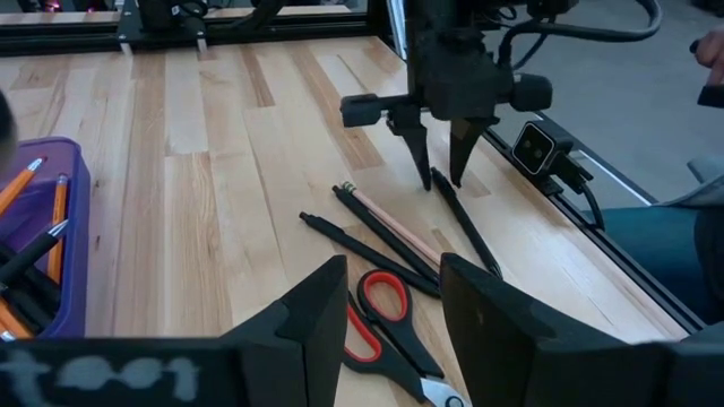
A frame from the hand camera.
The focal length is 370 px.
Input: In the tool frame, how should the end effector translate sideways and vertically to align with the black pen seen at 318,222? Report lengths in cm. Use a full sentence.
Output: The in-plane displacement from the gripper axis to the black pen seen at 318,222 amounts to 5.1 centimetres left and 6.6 centimetres down.
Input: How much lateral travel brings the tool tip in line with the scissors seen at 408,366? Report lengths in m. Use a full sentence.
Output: The arm's lateral step to align the jaws with the scissors seen at 408,366 is 0.018 metres right.
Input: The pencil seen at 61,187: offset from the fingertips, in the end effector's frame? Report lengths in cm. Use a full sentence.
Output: The fingertips will meet the pencil seen at 61,187 after a gripper-frame move of 27.5 centimetres left, 3.5 centimetres down and 20.5 centimetres forward.
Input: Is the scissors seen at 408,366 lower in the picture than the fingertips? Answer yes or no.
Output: Yes.
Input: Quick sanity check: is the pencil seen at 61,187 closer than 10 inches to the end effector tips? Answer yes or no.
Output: no
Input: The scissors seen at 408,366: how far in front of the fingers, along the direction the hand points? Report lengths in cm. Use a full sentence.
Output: Counting only the direction the gripper points, the scissors seen at 408,366 is ahead of the jaw tips by 8.8 centimetres.
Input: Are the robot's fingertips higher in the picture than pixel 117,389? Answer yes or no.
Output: Yes.
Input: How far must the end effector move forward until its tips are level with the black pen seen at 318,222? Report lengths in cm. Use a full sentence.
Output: Depth-wise, along the approach, the black pen seen at 318,222 lies in front of the fingers by 20.0 centimetres.
